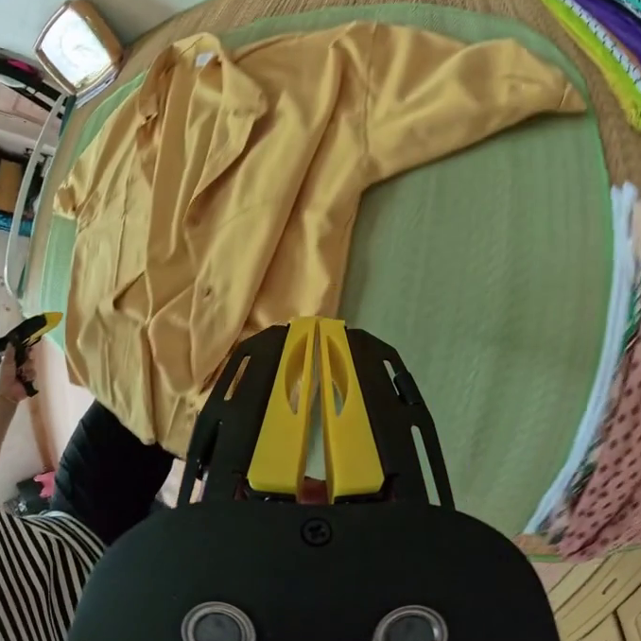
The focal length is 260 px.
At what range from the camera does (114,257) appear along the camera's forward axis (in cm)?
33.2

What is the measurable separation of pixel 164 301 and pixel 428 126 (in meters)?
0.330

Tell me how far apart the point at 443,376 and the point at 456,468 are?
88mm

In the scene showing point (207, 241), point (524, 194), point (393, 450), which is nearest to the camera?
point (393, 450)

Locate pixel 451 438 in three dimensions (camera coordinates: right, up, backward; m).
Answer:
(0.115, -0.102, -0.202)

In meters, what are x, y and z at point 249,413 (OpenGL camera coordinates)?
(-0.021, -0.027, -0.074)

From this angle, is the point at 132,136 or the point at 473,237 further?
the point at 132,136

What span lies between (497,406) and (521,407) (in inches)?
0.92

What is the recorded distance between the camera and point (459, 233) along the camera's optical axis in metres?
0.202

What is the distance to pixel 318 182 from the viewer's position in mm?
231

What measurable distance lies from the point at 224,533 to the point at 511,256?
25.3cm

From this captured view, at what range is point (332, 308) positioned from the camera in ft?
0.747

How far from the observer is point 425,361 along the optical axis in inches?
8.29

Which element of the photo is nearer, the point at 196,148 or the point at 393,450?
the point at 393,450

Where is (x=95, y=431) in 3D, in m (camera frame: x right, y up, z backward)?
(-0.396, -0.192, -0.341)

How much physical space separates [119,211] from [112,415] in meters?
0.351

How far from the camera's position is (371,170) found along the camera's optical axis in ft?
0.714

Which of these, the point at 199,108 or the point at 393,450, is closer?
the point at 393,450

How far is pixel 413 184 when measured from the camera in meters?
0.212

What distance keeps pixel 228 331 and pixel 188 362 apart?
0.198ft

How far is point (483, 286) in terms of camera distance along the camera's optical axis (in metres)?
0.196

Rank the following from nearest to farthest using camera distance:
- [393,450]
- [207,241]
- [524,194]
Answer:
[393,450] → [524,194] → [207,241]

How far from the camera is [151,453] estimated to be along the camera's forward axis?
15.78 inches
